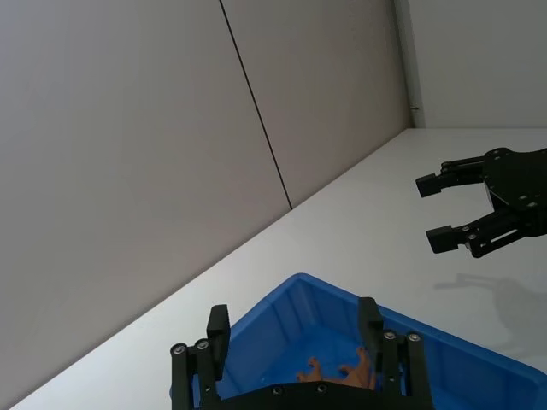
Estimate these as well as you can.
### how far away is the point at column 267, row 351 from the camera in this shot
approximately 13.6 in

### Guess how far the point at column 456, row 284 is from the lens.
approximately 15.3 in

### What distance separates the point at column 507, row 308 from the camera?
approximately 13.4 in

